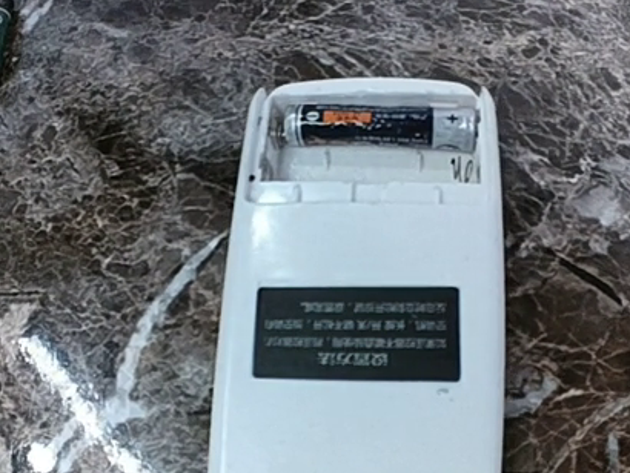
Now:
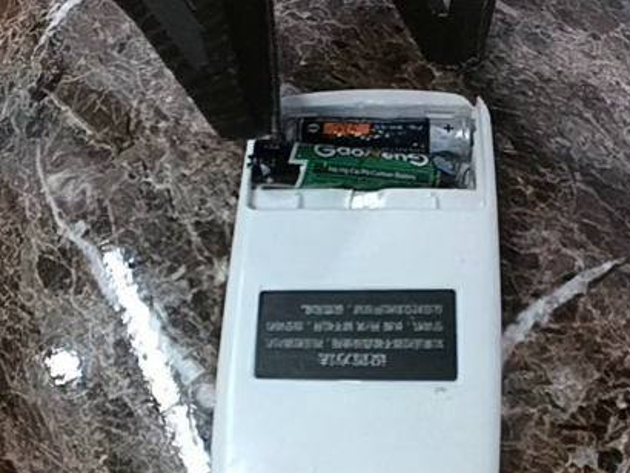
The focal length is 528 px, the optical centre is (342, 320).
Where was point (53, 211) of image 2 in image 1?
out of view
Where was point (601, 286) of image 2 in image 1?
[209, 265]
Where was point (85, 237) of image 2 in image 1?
out of view
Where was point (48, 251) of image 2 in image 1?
out of view
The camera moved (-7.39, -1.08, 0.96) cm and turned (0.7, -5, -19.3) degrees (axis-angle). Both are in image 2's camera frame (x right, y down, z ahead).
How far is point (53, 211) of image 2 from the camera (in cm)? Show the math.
In image 1: out of view, so can't triangulate
Depth by eye ≈ 13.2 cm
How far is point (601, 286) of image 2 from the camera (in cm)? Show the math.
In image 1: (209, 265)
Lens distortion: too large to triangulate
Depth by eye ≈ 11.1 cm
